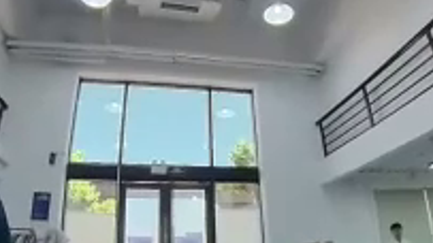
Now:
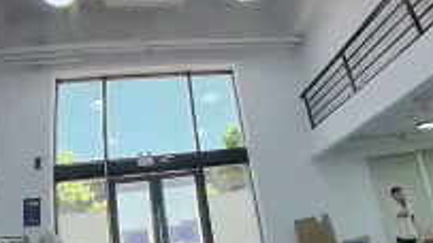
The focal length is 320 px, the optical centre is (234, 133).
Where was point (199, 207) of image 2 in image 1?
[206, 221]
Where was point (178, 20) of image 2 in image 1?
[206, 35]
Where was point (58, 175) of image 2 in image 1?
[70, 173]
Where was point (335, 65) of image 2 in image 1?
[355, 97]
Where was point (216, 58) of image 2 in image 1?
[238, 77]
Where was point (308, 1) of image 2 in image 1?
[334, 31]
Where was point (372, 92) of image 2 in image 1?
[389, 128]
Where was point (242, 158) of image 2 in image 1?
[251, 177]
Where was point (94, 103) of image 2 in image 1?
[113, 106]
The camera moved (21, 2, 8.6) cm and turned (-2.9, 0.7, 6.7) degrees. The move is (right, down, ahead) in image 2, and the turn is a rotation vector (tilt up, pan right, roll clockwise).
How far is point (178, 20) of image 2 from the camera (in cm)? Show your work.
Same point in image 1: (206, 35)
Lens distortion: too large to triangulate
Estimated depth ≈ 615.2 cm
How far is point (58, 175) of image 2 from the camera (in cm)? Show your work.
Same point in image 1: (70, 173)
Lens distortion: too large to triangulate
Estimated depth ≈ 507.7 cm
